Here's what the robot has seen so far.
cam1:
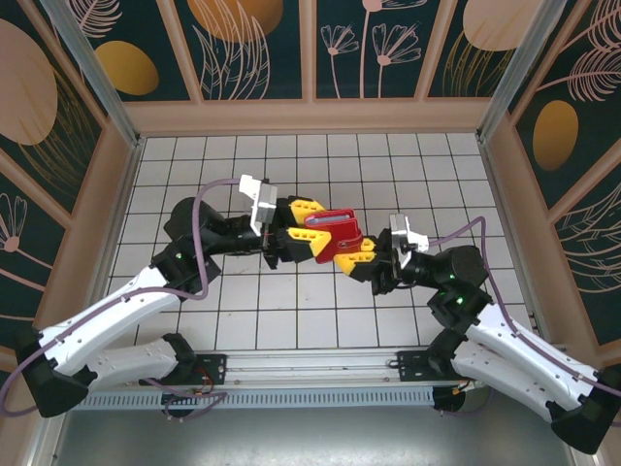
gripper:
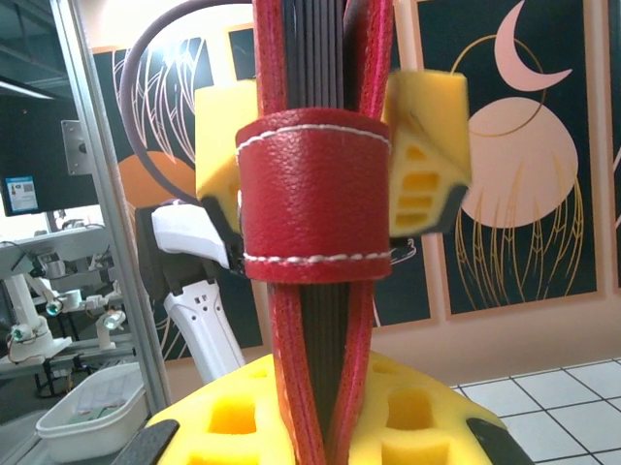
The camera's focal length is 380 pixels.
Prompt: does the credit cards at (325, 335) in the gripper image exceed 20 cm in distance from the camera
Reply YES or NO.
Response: NO

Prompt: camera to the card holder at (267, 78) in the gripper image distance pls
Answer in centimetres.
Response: 6

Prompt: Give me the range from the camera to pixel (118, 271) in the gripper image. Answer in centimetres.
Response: 73

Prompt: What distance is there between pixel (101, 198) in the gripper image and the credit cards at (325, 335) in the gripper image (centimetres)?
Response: 75

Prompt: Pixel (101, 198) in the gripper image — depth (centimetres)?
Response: 70

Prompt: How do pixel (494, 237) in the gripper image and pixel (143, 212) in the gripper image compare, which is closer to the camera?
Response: pixel (143, 212) in the gripper image

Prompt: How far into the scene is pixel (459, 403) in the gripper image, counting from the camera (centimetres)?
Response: 7

